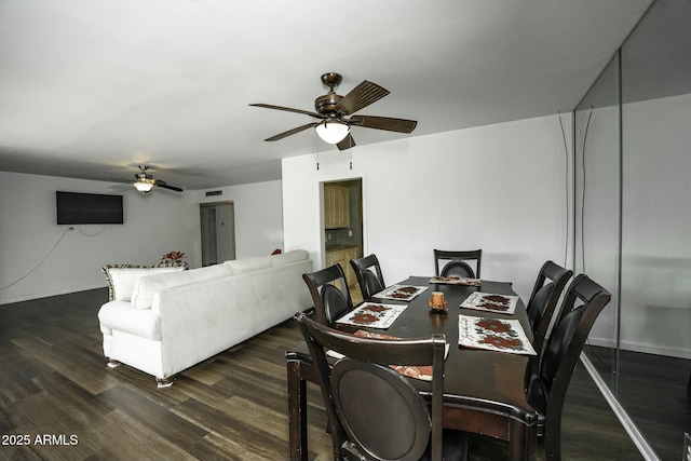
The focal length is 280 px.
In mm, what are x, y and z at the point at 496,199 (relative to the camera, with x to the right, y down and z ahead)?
(1788, -372, 3365)

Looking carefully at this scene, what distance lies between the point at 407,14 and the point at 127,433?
3.05 metres

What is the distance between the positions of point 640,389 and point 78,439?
140 inches

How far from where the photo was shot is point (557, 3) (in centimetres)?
151

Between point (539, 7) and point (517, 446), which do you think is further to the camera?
point (539, 7)

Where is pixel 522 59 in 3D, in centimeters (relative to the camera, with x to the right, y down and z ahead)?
(127, -122, 204)

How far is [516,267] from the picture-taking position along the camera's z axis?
329cm

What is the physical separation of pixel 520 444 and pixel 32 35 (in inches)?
118

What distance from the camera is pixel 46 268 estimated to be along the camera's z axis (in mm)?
5555

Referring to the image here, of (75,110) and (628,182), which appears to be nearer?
(628,182)

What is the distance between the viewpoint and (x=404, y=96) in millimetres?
2590

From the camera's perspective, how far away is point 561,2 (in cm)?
150

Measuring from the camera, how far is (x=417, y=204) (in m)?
3.81

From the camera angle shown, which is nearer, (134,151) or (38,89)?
(38,89)

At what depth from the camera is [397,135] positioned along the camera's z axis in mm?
3746

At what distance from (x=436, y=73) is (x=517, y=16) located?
659mm

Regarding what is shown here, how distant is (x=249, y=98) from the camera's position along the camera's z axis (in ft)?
8.33

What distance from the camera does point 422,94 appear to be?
2555 millimetres

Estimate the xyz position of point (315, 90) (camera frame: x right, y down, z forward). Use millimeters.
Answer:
(-250, -1184, 2391)

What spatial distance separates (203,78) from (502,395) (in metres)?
2.65

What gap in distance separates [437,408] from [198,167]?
5792 mm

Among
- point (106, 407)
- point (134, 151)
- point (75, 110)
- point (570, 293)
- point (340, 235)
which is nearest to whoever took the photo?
point (570, 293)

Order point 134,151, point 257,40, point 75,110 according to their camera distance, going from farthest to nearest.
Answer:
point 134,151, point 75,110, point 257,40
